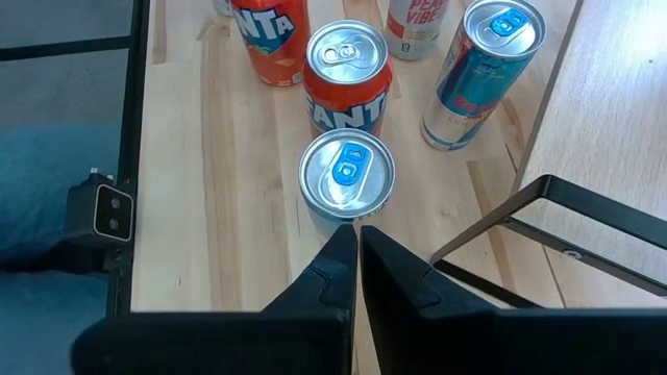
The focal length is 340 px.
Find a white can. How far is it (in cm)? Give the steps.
Location: (415, 16)
Edges: (387, 22), (439, 32)
Size in pixels = √((439 - 387)² + (32 - 22)²) = 53 px
True size ≈ 5.3 cm
Distance from the camera = focal length × true size / size in pixels = 340 × 5.3 / 53 = 34.0 cm
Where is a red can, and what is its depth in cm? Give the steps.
Location: (348, 66)
Edges: (304, 78), (392, 77)
Size in pixels = √((392 - 304)² + (78 - 77)²) = 88 px
True size ≈ 5.9 cm
Distance from the camera = focal length × true size / size in pixels = 340 × 5.9 / 88 = 22.8 cm
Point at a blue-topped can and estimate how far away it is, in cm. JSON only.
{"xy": [498, 38], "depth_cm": 21.3}
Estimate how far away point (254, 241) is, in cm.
30.6
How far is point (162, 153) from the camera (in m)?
0.340
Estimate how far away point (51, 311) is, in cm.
30.3
